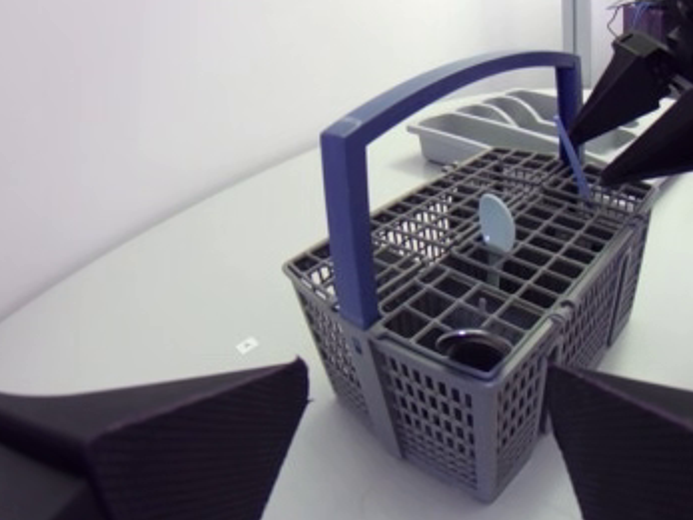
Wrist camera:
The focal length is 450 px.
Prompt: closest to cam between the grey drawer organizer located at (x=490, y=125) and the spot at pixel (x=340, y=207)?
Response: the spot at pixel (x=340, y=207)

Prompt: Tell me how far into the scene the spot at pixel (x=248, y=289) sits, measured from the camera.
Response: 47.6 cm

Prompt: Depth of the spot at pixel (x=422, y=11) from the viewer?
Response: 87.9 cm

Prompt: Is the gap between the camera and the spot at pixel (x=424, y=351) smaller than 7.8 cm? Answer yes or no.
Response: no

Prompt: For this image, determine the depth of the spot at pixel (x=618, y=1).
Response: 130.6 cm

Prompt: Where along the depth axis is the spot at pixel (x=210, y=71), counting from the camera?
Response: 66.3 cm

